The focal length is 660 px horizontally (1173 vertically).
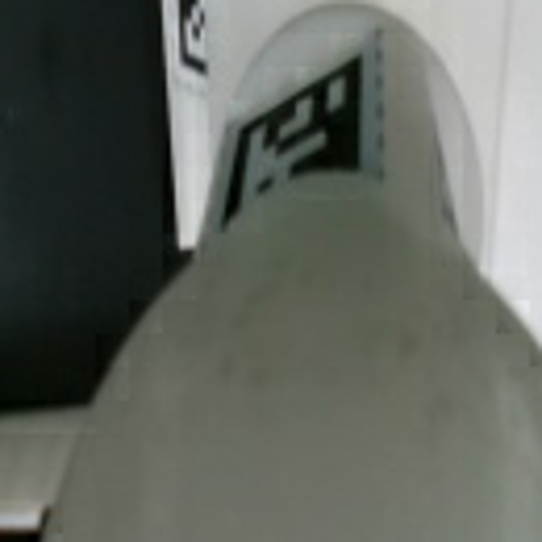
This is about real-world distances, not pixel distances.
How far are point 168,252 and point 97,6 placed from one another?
0.046 metres

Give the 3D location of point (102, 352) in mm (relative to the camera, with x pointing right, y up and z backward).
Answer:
(-54, -15, -210)

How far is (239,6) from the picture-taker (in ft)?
0.416

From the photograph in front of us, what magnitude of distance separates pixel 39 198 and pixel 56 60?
0.082 ft

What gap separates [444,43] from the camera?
12.8 centimetres

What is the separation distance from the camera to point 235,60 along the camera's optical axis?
13.0cm

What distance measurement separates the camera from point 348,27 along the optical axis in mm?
121

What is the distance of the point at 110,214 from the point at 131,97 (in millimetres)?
22

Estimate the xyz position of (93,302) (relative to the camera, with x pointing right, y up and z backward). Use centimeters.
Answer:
(-5.5, -0.5, -20.6)

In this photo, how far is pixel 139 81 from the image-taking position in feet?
0.621

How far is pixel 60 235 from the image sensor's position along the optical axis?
20.0 cm

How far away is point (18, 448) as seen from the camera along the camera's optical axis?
0.201 meters

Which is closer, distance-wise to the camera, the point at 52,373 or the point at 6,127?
the point at 6,127

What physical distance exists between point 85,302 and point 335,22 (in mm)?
113

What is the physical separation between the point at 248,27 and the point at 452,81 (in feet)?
0.133

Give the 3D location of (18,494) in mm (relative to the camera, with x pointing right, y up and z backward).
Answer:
(-72, -36, -190)

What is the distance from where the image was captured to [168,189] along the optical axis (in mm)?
198

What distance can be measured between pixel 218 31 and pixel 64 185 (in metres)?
0.086

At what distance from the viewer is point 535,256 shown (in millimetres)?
174
